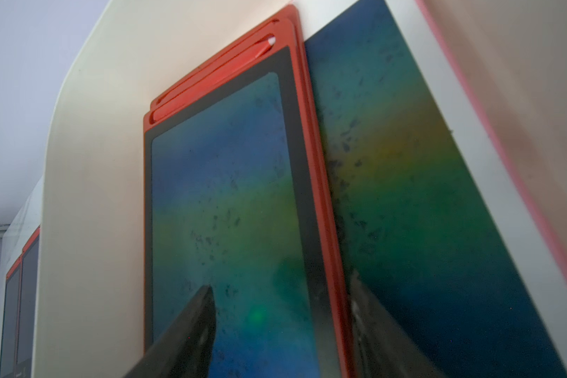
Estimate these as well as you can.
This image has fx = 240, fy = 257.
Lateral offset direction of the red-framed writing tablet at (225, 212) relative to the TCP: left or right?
left
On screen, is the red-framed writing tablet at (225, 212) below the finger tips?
no
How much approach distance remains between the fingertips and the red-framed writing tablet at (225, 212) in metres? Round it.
0.05
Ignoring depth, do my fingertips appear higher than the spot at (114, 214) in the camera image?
no
